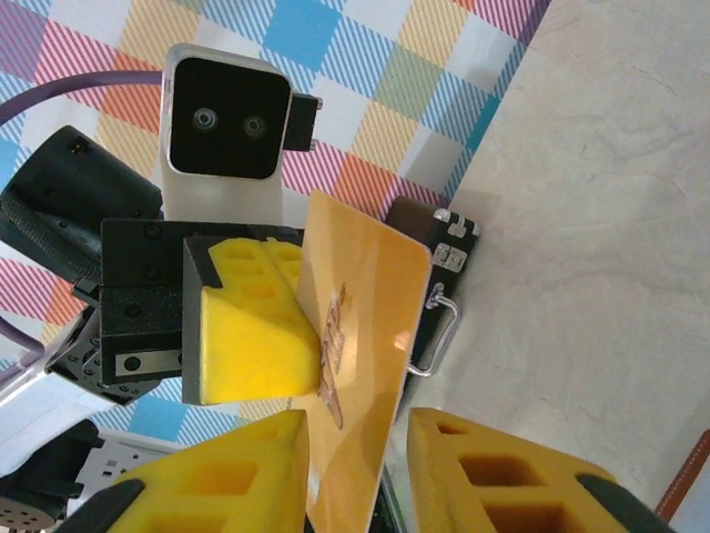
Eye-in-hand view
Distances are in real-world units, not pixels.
| distance the spot at (296, 291) to the spot at (646, 494) | 28.0 cm |
| camera range to the spot at (701, 375) | 26.3 cm |
| range to the spot at (296, 291) | 12.6 cm |
| the spot at (386, 39) depth estimate | 64.2 cm |
